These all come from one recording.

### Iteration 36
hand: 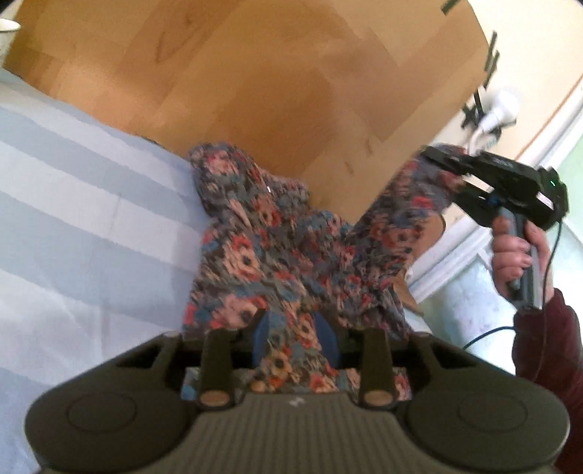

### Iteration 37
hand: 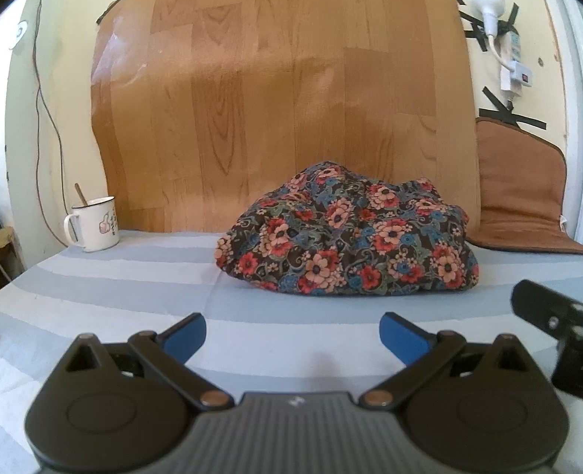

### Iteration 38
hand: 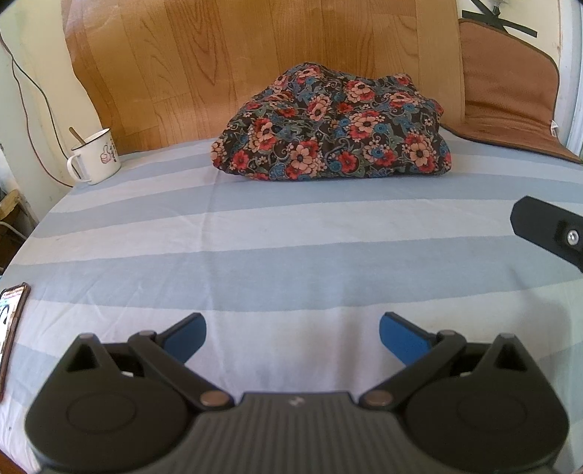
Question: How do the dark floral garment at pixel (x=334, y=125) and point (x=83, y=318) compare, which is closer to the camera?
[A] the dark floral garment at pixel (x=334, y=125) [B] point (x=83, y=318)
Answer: B

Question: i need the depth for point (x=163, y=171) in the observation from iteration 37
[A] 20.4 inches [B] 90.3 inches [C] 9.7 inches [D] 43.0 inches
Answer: A

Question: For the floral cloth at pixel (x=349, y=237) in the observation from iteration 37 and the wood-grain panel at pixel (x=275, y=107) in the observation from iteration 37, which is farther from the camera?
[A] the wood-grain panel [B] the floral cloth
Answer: A

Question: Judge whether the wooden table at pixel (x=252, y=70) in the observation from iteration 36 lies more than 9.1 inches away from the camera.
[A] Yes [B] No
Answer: A

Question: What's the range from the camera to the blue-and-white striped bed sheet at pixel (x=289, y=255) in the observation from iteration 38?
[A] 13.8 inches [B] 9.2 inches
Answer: B

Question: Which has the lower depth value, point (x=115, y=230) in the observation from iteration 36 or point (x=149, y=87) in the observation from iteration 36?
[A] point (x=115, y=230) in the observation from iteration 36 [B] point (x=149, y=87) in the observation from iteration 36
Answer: A

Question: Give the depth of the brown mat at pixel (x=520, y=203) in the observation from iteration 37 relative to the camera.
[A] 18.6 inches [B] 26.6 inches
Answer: A

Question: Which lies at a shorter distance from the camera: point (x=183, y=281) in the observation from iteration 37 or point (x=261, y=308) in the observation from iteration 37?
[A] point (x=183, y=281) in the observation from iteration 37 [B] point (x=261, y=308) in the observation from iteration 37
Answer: B

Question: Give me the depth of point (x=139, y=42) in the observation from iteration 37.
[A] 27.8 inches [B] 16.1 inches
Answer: B

